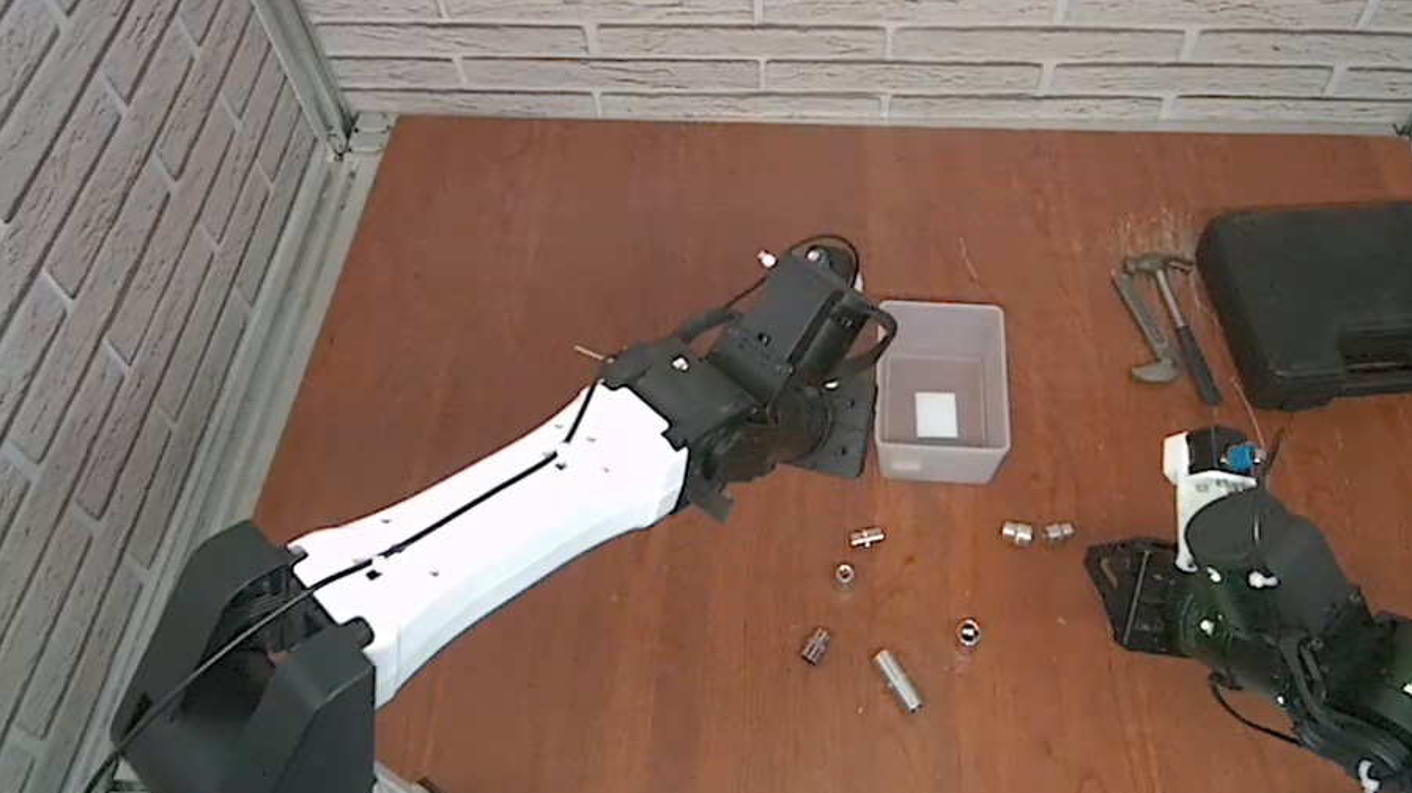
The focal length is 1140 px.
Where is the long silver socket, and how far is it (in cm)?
(890, 669), 86.0 cm
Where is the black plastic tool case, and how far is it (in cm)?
(1323, 304), 101.5 cm
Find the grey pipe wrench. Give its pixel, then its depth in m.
(1135, 284), 1.100 m
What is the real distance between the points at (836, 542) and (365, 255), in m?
0.551
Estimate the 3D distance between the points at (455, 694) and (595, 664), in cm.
10.7
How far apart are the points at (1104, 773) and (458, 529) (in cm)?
55.8
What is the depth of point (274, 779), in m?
0.420
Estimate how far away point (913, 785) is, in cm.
81.9
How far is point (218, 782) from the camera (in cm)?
44.2
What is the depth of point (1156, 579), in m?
0.709
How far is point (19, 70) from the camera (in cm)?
77.5
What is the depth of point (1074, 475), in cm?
97.5
